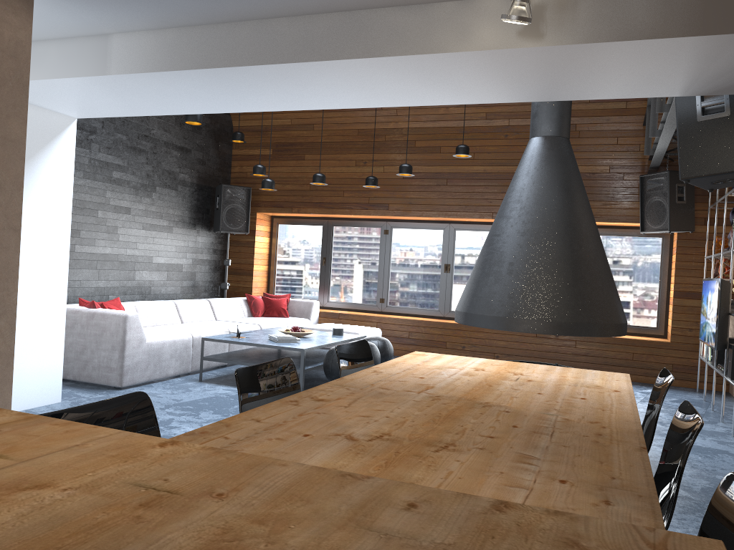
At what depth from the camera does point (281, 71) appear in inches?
136

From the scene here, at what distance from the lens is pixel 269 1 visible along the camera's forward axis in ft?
10.3

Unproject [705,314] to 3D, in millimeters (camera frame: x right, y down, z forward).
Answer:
(3336, 398, 6261)

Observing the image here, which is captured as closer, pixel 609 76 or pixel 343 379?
pixel 343 379

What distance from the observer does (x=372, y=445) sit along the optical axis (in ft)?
5.62

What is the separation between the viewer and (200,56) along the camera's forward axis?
3.51 meters

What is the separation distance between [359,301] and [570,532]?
8.96 meters

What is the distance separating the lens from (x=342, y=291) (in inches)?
383

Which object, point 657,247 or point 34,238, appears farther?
point 657,247

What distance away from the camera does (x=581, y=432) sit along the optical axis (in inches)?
79.1

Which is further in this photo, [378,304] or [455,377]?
[378,304]

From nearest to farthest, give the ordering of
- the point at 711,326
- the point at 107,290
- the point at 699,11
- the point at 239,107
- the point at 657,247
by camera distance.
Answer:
the point at 699,11, the point at 239,107, the point at 711,326, the point at 107,290, the point at 657,247

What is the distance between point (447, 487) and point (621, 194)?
7.30 meters

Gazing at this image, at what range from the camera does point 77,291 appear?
23.6 feet

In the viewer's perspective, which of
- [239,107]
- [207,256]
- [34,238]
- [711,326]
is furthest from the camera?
[207,256]

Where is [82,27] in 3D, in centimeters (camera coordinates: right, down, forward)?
(-164, -142, 366)

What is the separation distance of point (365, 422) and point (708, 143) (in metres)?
2.74

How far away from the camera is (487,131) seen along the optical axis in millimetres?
8508

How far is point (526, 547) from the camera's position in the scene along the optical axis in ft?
2.11

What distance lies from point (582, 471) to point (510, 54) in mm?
2072

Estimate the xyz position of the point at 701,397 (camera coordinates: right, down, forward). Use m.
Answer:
(3.70, 1.37, 7.03)

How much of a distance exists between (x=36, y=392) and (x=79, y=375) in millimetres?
938

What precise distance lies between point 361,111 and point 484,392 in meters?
7.06
